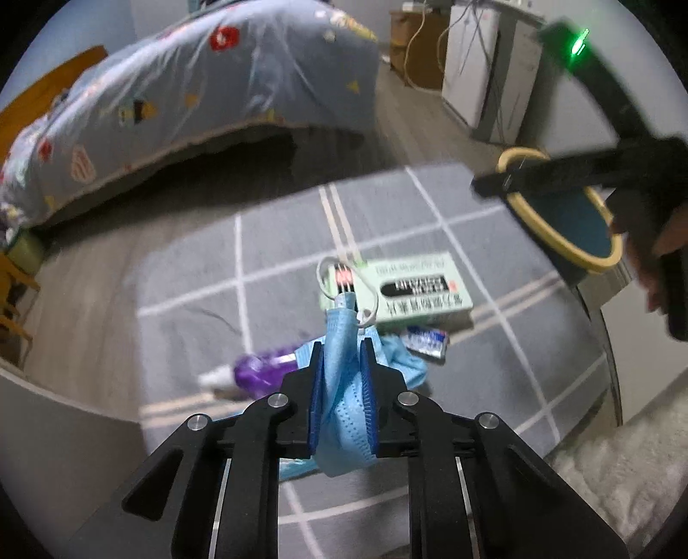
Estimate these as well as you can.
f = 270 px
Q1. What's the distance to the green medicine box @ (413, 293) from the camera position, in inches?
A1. Estimated at 9.2 inches.

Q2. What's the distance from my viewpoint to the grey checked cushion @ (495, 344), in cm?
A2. 22.7 centimetres, roughly.

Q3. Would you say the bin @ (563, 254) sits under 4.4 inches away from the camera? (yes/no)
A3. no

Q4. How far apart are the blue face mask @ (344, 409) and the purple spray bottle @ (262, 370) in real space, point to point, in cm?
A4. It comes to 12.6 centimetres.

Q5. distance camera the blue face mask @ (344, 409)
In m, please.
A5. The camera is 0.094 metres from the blue face mask @ (344, 409).

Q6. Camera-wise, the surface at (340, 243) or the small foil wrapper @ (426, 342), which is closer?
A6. The closer one is the small foil wrapper @ (426, 342).

